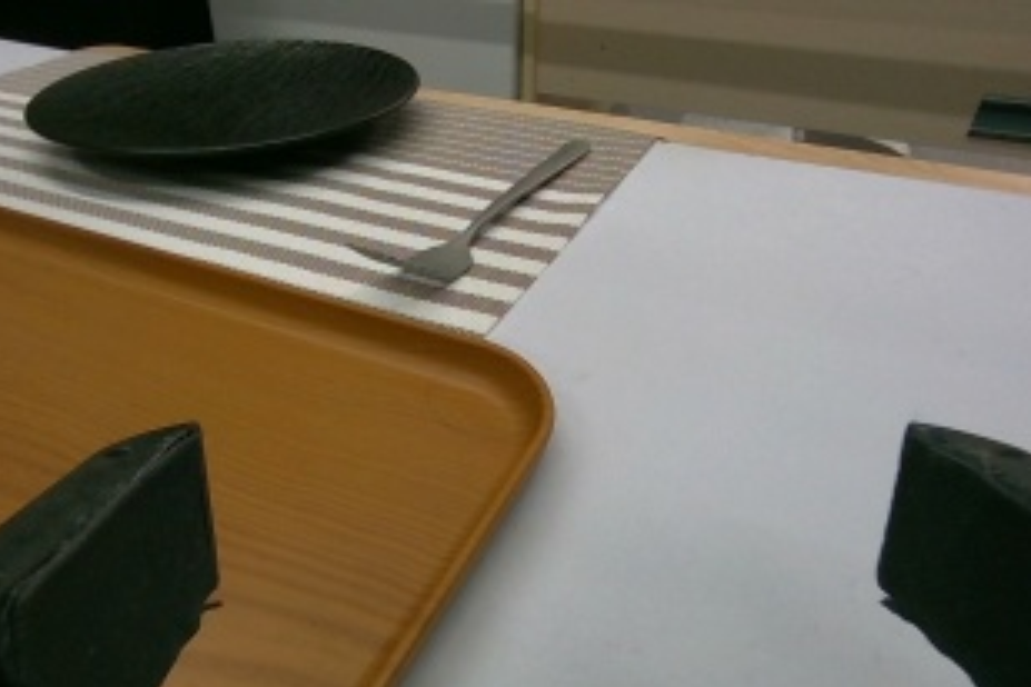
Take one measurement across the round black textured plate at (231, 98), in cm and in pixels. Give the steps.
Actual size ≈ 20.2 cm
Edge pixels: (28, 120), (416, 77)
Size in the image = √((416 - 28)² + (120 - 77)²) = 390 px
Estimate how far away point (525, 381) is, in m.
0.209
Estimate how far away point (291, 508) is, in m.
0.182
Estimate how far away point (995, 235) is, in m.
0.308
